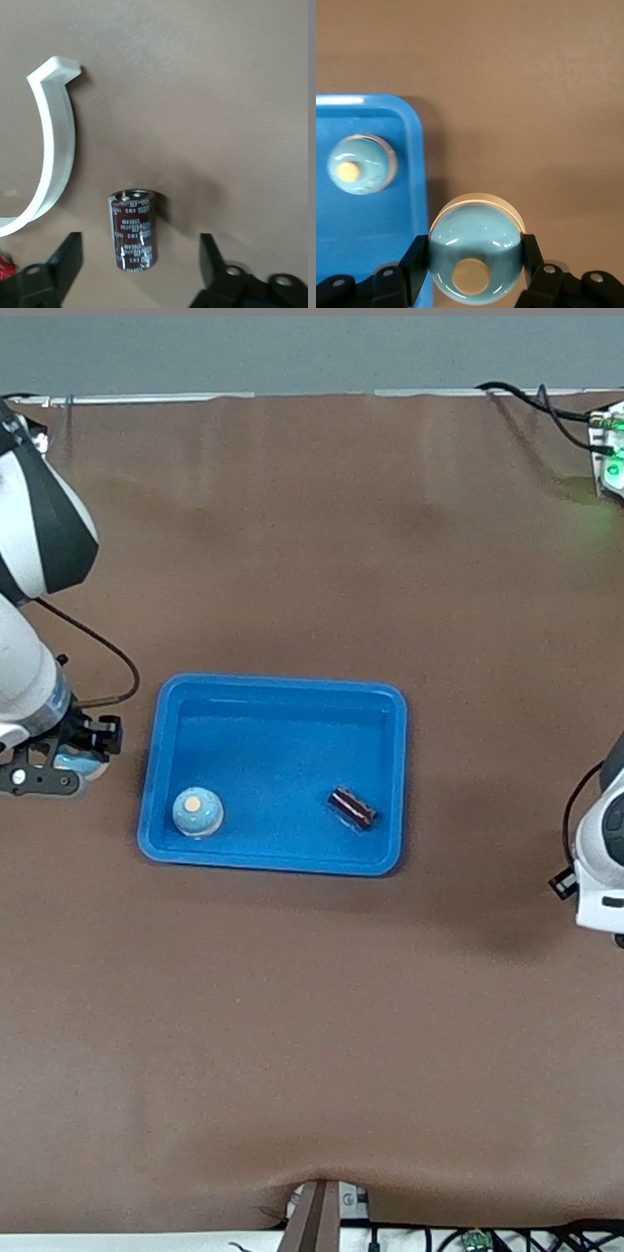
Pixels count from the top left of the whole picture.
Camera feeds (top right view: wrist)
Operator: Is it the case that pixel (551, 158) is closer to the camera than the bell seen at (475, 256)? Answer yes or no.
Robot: no
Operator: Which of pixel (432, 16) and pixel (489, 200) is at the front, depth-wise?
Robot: pixel (489, 200)
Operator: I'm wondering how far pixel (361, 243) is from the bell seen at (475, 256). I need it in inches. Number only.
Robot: 8.7
